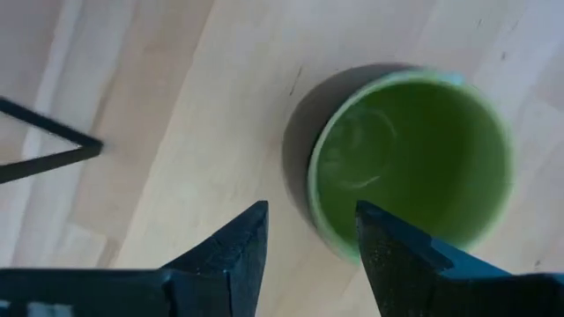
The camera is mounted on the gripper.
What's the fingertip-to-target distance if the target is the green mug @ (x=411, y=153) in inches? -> 4.6 in
